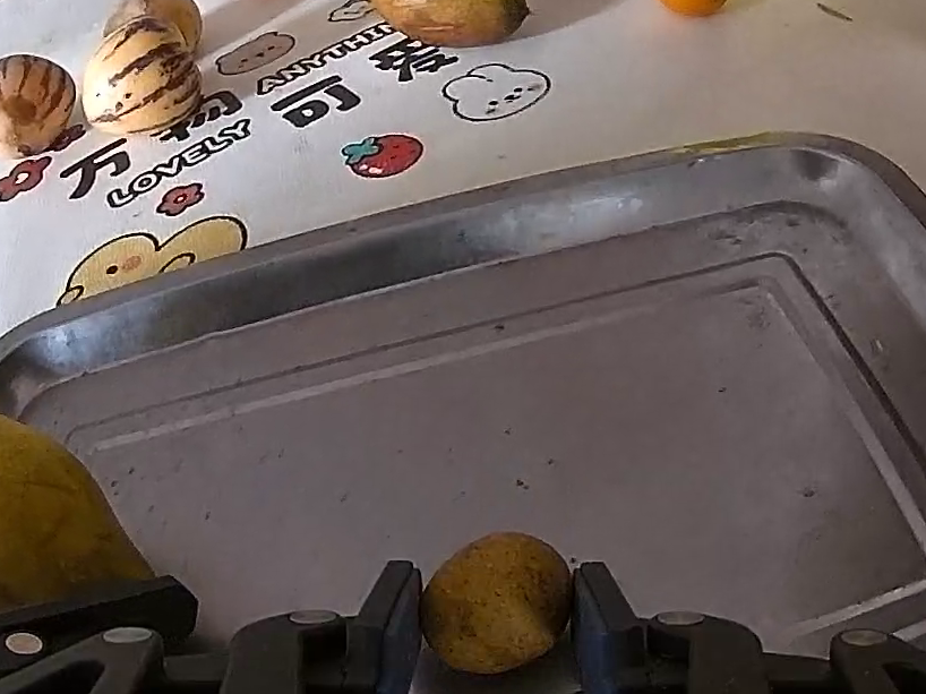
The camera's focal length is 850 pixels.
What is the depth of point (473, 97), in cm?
31.5
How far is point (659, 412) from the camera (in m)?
0.206
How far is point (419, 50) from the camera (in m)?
0.345
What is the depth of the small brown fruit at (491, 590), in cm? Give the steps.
True size ≈ 2.3 cm
Endpoints: (468, 544), (527, 663)
Size in pixels = √((527 − 468)² + (663 − 544)²) = 133 px
Distance = focal length × true size ÷ size in pixels = 850 × 2.3 ÷ 133 = 14.7 cm
